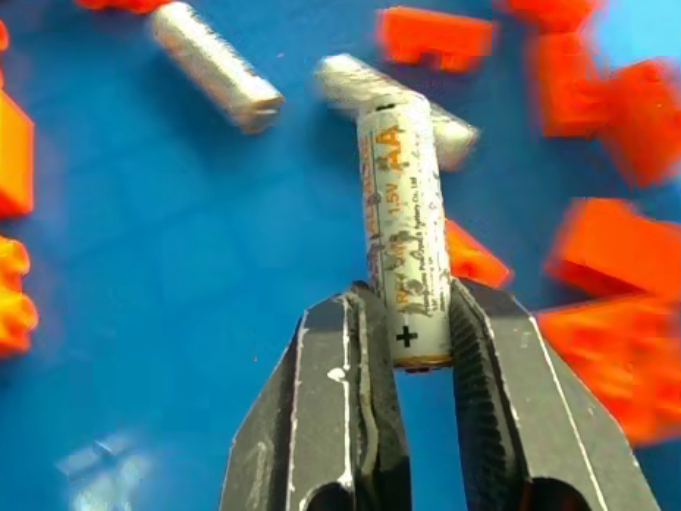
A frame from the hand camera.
Which sits closer to the camera, the point at column 483, row 285 or the point at column 191, row 21, in this frame? Answer in a sentence.
The point at column 483, row 285 is nearer.
Say the depth of the point at column 423, row 319. Measure in millimetres. Tell me briefly.
Around 92 mm.
Depth of the point at column 250, row 13 from the viewer? Measure in millimetres. Answer in a sentence.
I'd estimate 188 mm.
